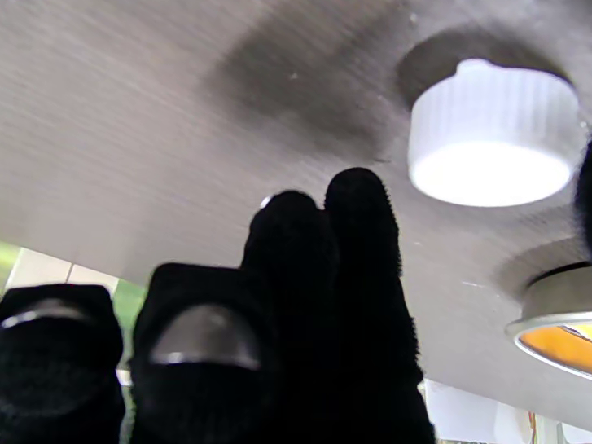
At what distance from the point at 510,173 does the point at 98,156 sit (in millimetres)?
132

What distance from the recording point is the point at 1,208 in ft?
0.802

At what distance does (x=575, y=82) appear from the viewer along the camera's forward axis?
9.3 cm

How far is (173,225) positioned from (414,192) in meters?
0.121

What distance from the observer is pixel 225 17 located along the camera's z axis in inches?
3.58

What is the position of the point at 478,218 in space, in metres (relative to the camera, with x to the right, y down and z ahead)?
(0.057, -0.001, 0.148)

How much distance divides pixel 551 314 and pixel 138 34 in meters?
0.154

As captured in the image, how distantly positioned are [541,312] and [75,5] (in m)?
0.170

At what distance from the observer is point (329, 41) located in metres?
0.093

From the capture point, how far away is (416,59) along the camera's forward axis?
0.307 feet

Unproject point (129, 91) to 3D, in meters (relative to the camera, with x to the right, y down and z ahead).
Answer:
(-0.046, -0.036, 0.118)

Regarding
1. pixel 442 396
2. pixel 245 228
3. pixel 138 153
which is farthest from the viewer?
pixel 442 396

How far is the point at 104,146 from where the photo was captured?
14.9 cm

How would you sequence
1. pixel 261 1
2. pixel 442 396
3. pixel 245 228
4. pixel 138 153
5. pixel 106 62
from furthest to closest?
pixel 442 396 → pixel 245 228 → pixel 138 153 → pixel 106 62 → pixel 261 1

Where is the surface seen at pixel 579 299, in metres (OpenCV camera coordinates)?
(0.091, 0.025, 0.153)

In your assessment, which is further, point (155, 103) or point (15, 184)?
point (15, 184)

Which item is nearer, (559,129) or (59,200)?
(559,129)

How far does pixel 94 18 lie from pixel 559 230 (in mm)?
142

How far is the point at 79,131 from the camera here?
14.3cm

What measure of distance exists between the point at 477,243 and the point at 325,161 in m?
0.069

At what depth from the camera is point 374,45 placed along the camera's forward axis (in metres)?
0.092

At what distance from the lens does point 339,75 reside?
10.1cm

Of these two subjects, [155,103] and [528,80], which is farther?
[155,103]
